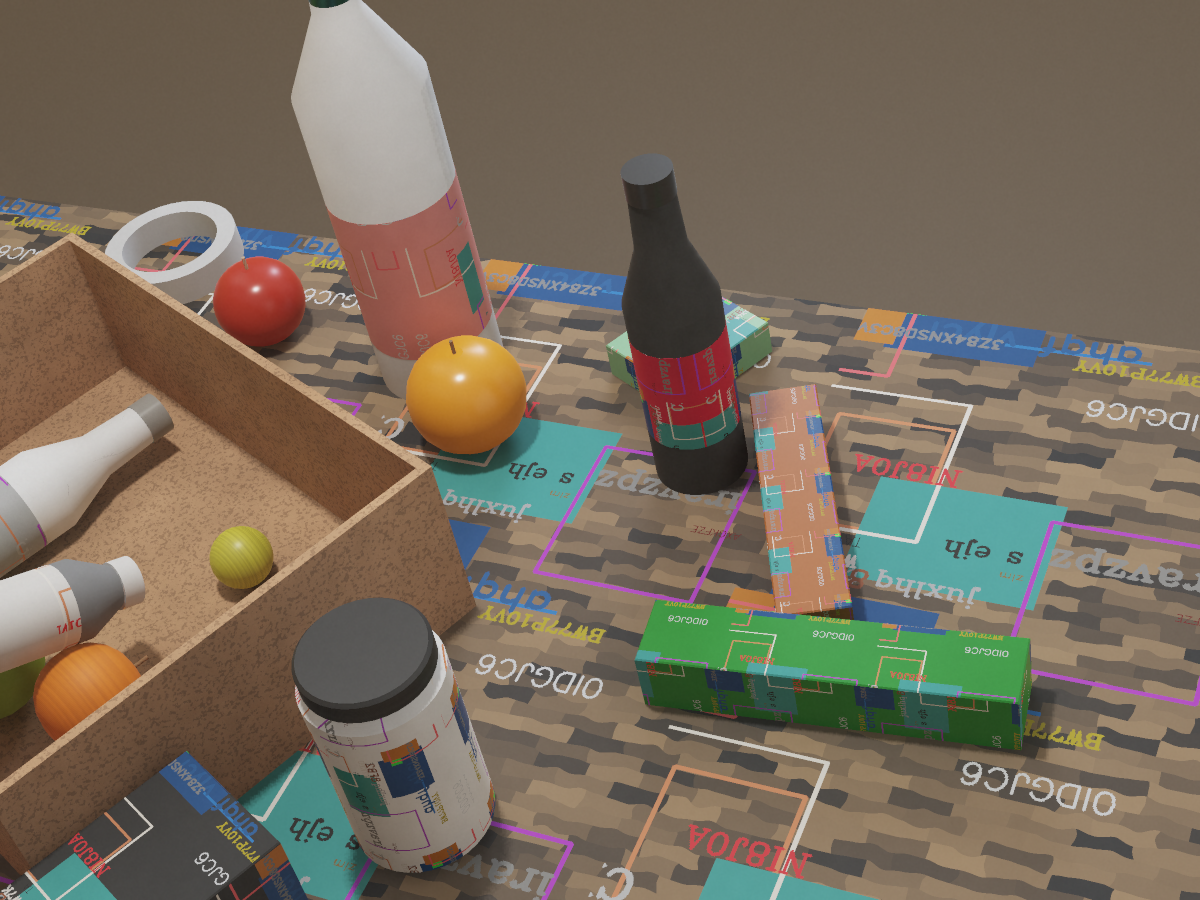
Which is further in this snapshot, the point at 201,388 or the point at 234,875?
the point at 201,388

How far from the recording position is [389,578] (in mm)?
1104

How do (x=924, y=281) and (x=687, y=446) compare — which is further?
(x=924, y=281)

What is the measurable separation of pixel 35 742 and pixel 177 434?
270 mm

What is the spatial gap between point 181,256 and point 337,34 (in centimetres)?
40.5

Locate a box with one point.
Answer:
[799, 504]

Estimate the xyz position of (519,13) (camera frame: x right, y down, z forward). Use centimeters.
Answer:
(-14.7, -79.7, 347.4)

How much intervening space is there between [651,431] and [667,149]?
1.945m

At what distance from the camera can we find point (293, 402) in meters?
1.179

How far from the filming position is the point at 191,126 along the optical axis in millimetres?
3384

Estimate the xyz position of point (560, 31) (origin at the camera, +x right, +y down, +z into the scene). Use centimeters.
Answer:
(-7.1, -74.9, 340.2)

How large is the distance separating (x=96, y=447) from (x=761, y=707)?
1.635ft

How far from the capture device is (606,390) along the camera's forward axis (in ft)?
4.250

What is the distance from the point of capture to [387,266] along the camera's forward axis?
1.237 m

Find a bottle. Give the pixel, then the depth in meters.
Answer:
[68, 478], 1.251 meters

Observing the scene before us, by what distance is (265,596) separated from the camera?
1.039 metres

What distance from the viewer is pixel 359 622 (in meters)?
0.975

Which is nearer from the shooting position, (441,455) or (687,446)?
(687,446)

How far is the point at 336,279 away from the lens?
1.443 meters
